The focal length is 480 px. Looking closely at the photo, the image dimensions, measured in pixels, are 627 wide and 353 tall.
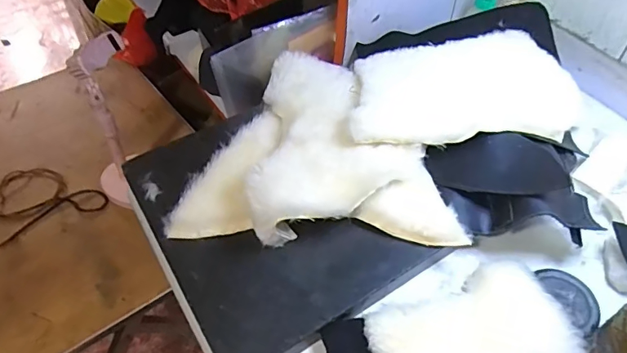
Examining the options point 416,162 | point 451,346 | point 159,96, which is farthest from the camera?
point 159,96

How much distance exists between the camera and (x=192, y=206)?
44.0cm

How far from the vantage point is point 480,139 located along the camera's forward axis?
46.7cm

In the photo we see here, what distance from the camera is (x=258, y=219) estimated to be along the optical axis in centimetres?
40.8

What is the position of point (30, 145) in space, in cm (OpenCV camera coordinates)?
(-49.9, -5.5, 85.1)

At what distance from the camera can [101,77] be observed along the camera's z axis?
99.4 cm

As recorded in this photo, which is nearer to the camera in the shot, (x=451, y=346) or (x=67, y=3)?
(x=451, y=346)

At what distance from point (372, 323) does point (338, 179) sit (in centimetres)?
12.4

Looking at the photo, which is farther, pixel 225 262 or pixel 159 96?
pixel 159 96

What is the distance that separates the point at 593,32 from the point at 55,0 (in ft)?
7.907

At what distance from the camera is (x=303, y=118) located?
477 millimetres

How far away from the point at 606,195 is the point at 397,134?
8.71 inches

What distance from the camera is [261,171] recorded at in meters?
0.422

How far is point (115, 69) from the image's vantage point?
1002mm

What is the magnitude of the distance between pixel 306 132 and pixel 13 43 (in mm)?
2039

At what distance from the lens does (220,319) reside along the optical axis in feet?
1.276

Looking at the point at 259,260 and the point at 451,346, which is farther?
the point at 259,260

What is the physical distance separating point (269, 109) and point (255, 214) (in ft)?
0.501

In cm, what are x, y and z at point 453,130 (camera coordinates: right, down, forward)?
(13.2, -4.4, 45.6)

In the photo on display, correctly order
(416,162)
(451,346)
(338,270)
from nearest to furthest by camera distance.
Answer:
(451,346), (338,270), (416,162)

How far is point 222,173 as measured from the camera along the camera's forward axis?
1.494 feet

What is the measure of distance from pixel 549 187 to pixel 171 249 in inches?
13.00

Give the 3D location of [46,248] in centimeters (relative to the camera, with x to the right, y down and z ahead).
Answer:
(-39.6, 10.7, 71.5)
